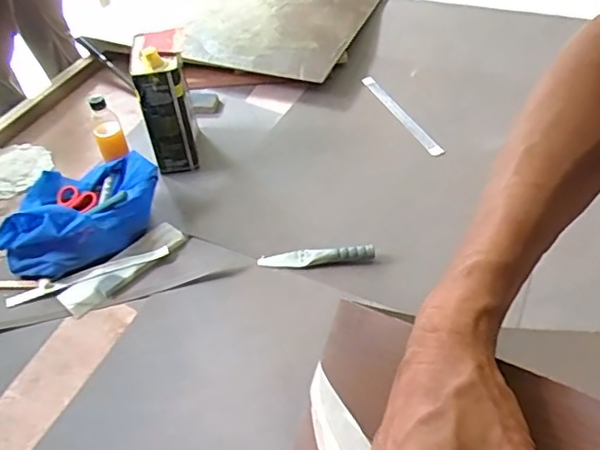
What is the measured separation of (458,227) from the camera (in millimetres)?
1043

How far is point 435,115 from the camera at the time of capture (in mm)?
1352

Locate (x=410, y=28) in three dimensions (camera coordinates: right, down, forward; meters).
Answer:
(0.300, -0.533, 1.545)

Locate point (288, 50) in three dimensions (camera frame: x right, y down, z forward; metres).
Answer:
(-0.028, -0.439, 1.426)

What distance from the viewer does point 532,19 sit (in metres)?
1.469

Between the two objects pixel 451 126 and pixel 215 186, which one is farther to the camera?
pixel 451 126

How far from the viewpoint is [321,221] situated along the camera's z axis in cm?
116.9

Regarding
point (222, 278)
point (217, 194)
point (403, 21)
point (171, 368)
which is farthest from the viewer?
point (403, 21)

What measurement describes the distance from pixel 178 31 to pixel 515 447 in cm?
105.1

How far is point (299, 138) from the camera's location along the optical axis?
1338 millimetres

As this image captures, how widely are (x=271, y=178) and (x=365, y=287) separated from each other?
1.216 feet

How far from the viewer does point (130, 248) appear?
102.9cm

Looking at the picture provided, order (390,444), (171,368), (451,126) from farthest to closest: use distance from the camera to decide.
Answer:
(451,126)
(171,368)
(390,444)

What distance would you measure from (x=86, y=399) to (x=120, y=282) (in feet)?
0.708

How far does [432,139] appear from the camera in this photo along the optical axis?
1.293 metres

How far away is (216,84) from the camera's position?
55.30 inches

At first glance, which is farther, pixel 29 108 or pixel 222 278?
pixel 29 108

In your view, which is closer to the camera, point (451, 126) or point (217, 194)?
point (217, 194)

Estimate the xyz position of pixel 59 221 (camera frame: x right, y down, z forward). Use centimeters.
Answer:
(-41.1, -0.6, 97.0)

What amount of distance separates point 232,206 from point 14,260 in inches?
16.09

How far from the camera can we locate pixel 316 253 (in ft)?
3.375

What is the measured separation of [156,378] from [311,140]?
67.1cm

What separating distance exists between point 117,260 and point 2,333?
0.214 m
